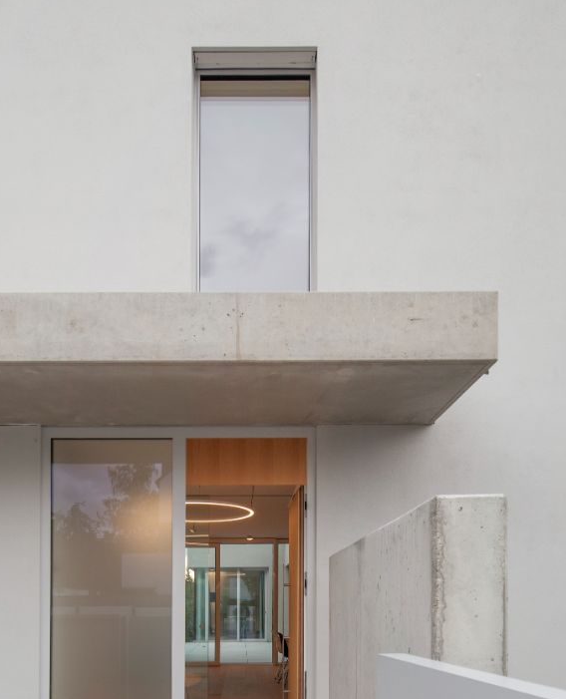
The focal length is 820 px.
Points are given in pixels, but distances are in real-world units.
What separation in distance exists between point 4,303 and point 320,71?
344 cm

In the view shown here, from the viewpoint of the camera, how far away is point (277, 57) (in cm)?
681

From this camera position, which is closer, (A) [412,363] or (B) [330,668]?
(A) [412,363]

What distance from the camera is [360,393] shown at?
205 inches

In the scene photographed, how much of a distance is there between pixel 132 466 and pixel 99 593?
1.02 metres

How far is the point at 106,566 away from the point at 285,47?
4.28 metres

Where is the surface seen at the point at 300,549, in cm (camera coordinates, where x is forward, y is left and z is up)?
(701, -15, -174)

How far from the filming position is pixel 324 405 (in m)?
5.59

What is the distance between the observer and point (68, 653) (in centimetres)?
613

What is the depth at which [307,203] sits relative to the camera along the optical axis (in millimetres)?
6911

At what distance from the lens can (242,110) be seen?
7.07m

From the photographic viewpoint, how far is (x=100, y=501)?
640cm

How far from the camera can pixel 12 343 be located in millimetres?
4329

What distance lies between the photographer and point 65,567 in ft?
20.6

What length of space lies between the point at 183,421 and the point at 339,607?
6.11ft

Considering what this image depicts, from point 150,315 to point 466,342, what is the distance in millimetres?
1681

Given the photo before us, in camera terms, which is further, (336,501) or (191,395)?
(336,501)

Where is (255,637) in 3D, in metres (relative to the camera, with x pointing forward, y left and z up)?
(15.13, 0.52, -5.44)

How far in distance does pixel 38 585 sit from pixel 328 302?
3.36 m

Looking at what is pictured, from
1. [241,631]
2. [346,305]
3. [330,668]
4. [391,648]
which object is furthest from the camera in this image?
[241,631]

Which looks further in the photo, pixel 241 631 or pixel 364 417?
pixel 241 631

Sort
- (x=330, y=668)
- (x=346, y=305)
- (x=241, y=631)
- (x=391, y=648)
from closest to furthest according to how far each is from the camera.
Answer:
(x=391, y=648) → (x=346, y=305) → (x=330, y=668) → (x=241, y=631)

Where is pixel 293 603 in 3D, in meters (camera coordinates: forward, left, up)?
(7.56, -0.10, -2.39)
